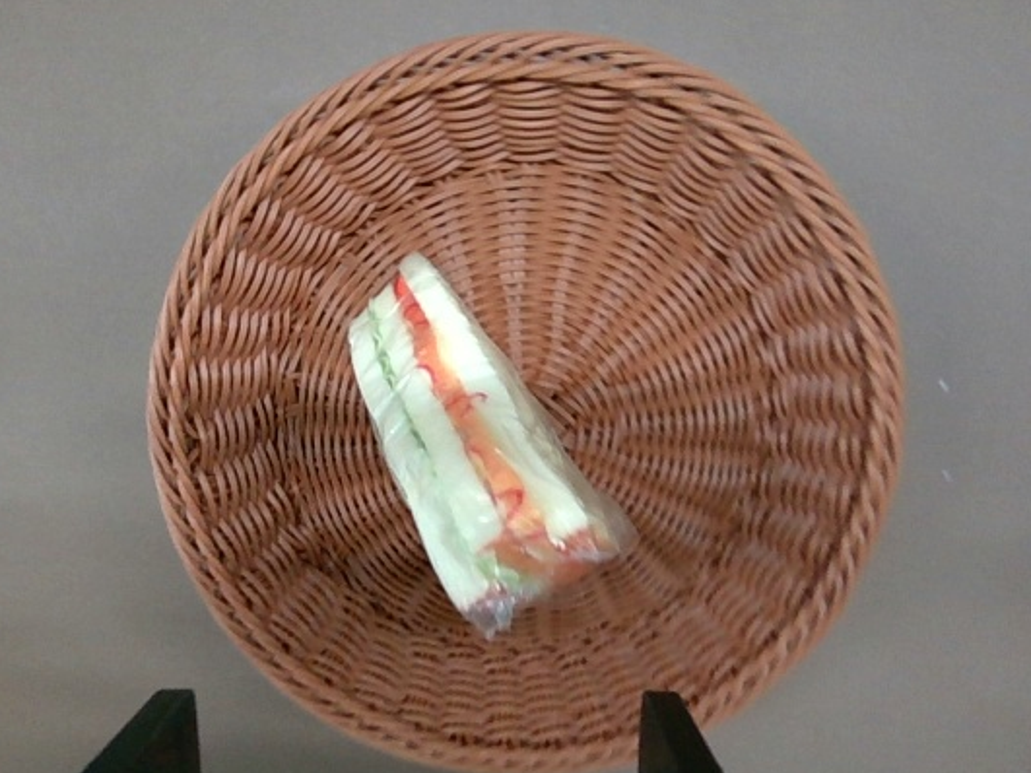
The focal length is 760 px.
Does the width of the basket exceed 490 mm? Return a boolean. False
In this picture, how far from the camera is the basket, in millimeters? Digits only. 318
